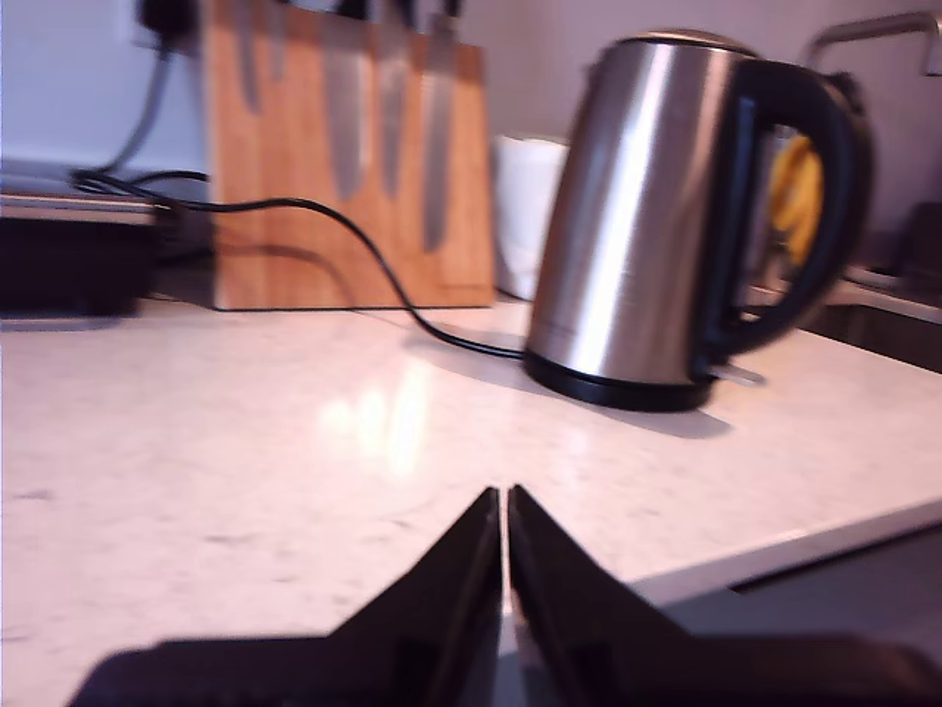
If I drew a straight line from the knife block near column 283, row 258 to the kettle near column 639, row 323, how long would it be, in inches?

Approx. 13.6 in.

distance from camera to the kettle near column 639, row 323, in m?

Approx. 0.447 m.

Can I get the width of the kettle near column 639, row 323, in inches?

Approx. 7.4 in.

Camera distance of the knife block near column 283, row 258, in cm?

Approx. 61.9 cm.

